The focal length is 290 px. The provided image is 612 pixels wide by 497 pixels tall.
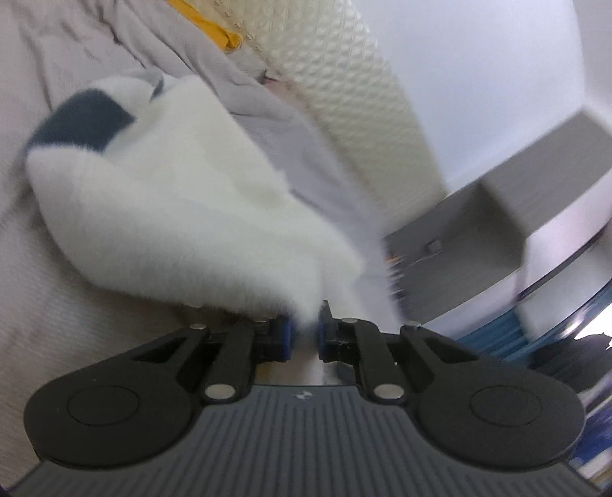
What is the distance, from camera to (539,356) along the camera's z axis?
1.541 metres

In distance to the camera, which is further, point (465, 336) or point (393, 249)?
point (465, 336)

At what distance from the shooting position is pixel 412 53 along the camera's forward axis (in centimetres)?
96.7

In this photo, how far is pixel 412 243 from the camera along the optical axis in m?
1.711

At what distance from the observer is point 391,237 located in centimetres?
161.9

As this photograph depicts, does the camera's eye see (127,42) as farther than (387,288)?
No

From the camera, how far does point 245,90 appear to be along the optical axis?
61.4 cm

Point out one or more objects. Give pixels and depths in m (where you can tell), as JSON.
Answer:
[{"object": "fluffy white garment", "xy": [172, 199]}, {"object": "small pale emblem", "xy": [303, 396], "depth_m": 0.061}]

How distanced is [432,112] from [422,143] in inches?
7.05

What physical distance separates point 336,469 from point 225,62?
28.25 inches

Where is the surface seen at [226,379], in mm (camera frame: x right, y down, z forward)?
(-20, 35, 66)

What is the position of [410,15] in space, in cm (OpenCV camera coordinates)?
(41.9, -90.9, 84.1)

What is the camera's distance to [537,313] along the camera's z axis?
5.556ft

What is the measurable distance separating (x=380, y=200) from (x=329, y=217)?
0.580 meters

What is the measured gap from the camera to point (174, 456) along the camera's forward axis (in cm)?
3.8

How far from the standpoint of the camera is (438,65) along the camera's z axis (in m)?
1.016

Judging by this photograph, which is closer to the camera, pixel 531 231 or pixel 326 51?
pixel 326 51

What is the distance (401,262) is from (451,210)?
46.6cm
